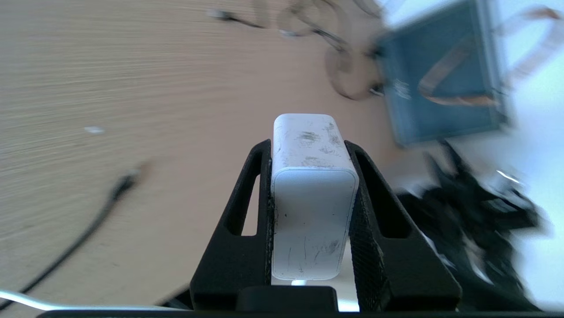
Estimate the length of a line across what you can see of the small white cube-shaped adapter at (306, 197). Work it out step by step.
True size ≈ 2.9 cm
Edge pixels: (273, 197), (355, 197)
Size in pixels = 355 − 273 = 82 px
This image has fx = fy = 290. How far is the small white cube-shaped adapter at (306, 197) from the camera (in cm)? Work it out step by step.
Distance = focal length × true size / size in pixels = 290 × 2.9 / 82 = 10.3 cm
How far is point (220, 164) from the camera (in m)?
0.45
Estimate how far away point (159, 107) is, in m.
0.39
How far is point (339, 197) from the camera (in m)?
0.10
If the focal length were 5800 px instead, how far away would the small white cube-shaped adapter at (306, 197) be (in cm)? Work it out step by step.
Distance = focal length × true size / size in pixels = 5800 × 2.9 / 82 = 205.1 cm
